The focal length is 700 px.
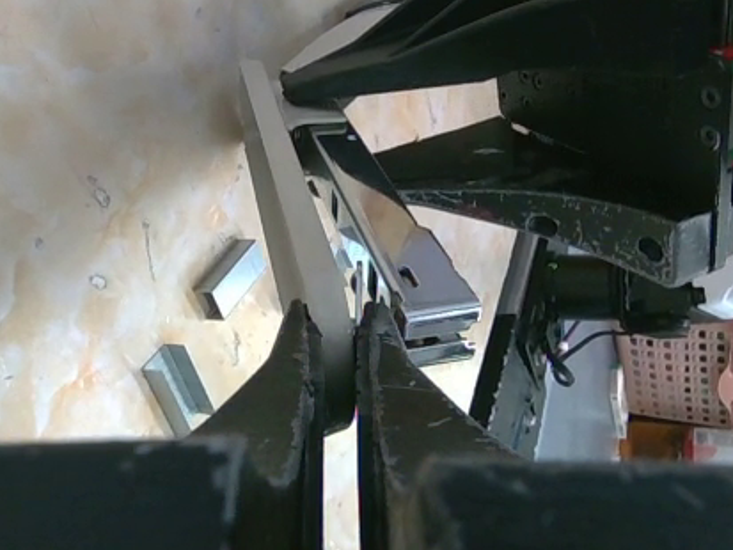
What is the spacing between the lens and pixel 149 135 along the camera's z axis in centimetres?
21.2

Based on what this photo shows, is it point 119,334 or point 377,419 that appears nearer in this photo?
point 377,419

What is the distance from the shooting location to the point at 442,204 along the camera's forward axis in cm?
21.6

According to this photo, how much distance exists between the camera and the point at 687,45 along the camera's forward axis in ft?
0.514

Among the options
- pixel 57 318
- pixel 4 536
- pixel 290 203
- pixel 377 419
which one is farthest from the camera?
pixel 57 318

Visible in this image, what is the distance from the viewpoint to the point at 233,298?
0.239m

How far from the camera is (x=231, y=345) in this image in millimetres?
250

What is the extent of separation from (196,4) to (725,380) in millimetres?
994

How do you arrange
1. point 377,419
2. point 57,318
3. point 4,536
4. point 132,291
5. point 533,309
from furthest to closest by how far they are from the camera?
point 533,309 → point 132,291 → point 57,318 → point 377,419 → point 4,536

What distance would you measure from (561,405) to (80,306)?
0.618 meters

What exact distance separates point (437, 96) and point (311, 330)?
0.340 meters

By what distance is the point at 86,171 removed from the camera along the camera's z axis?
0.622 ft

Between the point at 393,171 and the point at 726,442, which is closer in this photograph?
the point at 393,171

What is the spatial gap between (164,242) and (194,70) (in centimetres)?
6.0

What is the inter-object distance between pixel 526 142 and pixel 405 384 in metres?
0.145

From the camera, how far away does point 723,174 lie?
17.5 centimetres

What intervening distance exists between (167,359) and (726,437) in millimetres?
1001

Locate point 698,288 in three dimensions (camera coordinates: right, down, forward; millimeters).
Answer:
(257, 10, 546)

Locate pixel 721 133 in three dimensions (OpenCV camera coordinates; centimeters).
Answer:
(8.6, -3.4, 16.9)

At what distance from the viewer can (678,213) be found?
180 millimetres

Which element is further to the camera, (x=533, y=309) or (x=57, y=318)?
(x=533, y=309)

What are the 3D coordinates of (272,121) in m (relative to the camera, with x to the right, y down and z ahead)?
(-0.027, -0.043, 0.192)

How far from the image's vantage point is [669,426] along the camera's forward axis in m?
1.078
